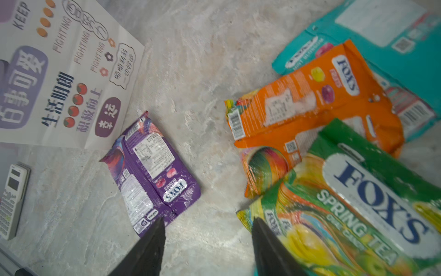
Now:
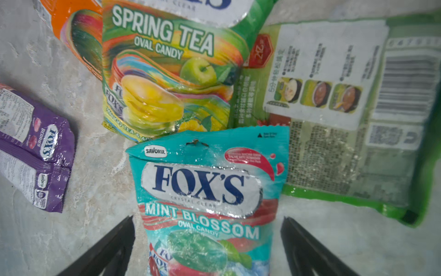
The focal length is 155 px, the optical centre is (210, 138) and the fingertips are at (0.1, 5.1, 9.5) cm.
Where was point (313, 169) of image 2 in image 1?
out of view
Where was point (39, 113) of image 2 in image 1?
[177, 165]
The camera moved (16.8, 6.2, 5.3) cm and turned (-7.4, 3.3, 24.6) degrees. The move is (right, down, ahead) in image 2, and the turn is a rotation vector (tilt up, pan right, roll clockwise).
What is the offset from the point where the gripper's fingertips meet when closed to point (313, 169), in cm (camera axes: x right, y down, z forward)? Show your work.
Same point in image 1: out of view, so can't triangulate
Depth by eye ≈ 11.9 cm
Right of the camera ≈ 7.9 cm
Down from the camera ≈ 2.2 cm
From the fingertips = (right, down, depth) - fingertips = (7.9, 2.2, 11.9) - (0.1, 5.1, 9.5) = (7.8, -2.9, 2.4) cm
Between the fingers? no
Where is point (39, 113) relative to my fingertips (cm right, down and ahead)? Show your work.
Same point in image 1: (177, 165)
Lens distortion: small
Corrected for the turn = (177, 165) rotated by (7.4, -3.3, -24.6) degrees = (179, 159)
Disparity in x = 179 - 39 = 140 px
Pixels from centre = 179 - 210 = -31 px
Depth = (focal length * move right - pixels from centre * move ahead) / disparity = (155 * 16.8 - (-31) * 5.3) / 140 = (2604 - (-164.3)) / 140 = 2768.3 / 140 = 19.8 cm
Right of the camera ≈ -22.0 cm
Down from the camera ≈ -3.0 cm
From the fingertips = (right, down, depth) - fingertips = (-22.0, -3.0, 19.8) - (0.1, 5.1, 9.5) = (-22.1, -8.1, 10.3) cm
Between the fingers? no
